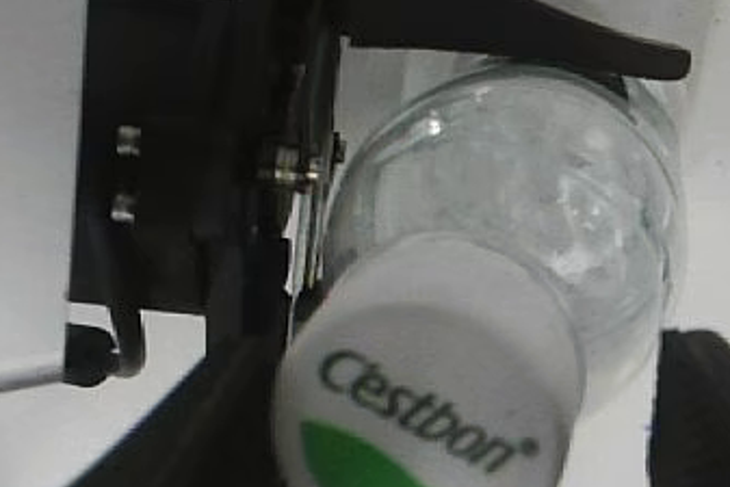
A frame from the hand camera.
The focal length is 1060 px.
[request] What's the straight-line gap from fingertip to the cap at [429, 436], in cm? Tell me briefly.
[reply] Straight-line range from the fingertips to the cap at [429, 436]: 1.4 centimetres.
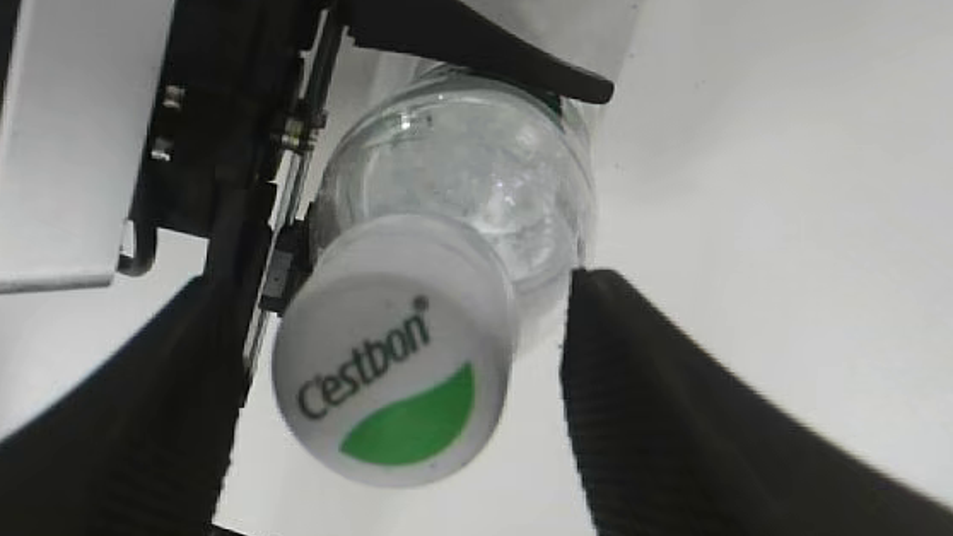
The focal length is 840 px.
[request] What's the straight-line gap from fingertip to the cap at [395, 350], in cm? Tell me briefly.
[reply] Straight-line range from the fingertips to the cap at [395, 350]: 1.3 centimetres.
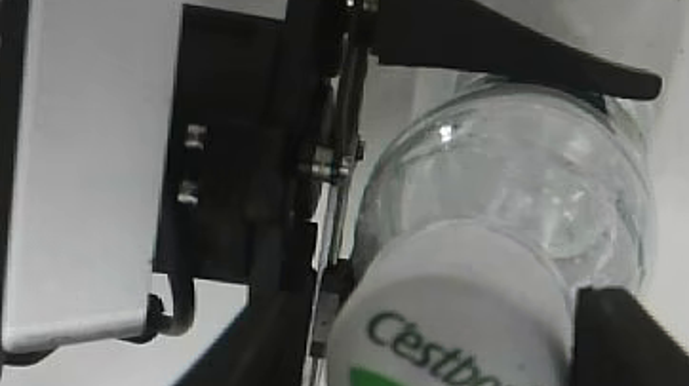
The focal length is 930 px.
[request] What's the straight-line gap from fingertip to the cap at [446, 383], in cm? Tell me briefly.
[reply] Straight-line range from the fingertips to the cap at [446, 383]: 0.9 centimetres.
